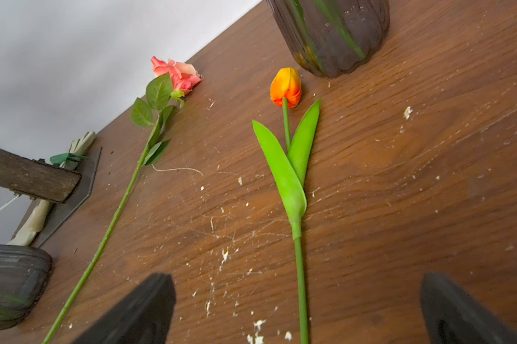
Can you tell me how I should move the hand, sideways, vertically and forward or back, to get to the orange tulip at 287,86? Roughly is fine. Write numbers in words. -> left: zero centimetres, up: one centimetre, forward: twenty-one centimetres
Is the stem at 298,240 beyond where the jaws end up after a 4.5 centimetres advance along their pointing direction? Answer yes or no. -> yes
